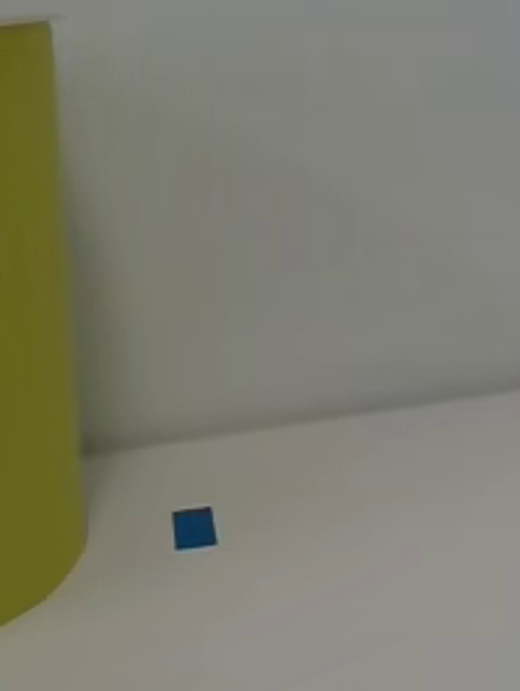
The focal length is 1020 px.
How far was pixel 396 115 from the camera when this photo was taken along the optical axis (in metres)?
0.54

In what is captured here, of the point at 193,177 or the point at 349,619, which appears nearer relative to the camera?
the point at 349,619

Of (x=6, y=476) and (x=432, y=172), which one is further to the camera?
(x=432, y=172)

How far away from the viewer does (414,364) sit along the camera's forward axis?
58.9 centimetres

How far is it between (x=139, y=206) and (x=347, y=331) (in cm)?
13.6

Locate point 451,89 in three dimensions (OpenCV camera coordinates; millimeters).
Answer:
(99, -133, 542)

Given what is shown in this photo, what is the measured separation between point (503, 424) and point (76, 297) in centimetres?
23.9

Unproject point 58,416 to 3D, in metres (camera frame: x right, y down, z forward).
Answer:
(-0.084, 0.030, 0.419)

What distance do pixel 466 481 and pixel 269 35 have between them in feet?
0.79

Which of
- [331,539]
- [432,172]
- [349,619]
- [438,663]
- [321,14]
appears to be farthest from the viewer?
[432,172]

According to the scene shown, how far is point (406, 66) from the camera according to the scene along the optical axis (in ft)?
1.75

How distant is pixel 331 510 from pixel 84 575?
4.66 inches

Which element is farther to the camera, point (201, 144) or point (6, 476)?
point (201, 144)

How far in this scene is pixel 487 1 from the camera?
1.743ft

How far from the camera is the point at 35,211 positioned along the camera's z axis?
38.3 centimetres

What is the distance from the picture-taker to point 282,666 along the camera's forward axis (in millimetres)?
366

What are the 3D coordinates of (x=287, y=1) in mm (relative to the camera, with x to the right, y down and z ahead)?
(13, -170, 513)

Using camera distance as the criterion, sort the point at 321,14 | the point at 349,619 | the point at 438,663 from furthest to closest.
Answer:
the point at 321,14
the point at 349,619
the point at 438,663

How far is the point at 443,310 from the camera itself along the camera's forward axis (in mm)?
581

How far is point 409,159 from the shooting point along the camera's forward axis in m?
0.55

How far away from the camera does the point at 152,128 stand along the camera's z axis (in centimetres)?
52.0

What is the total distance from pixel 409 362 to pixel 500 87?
156 millimetres

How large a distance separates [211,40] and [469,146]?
14.9 cm
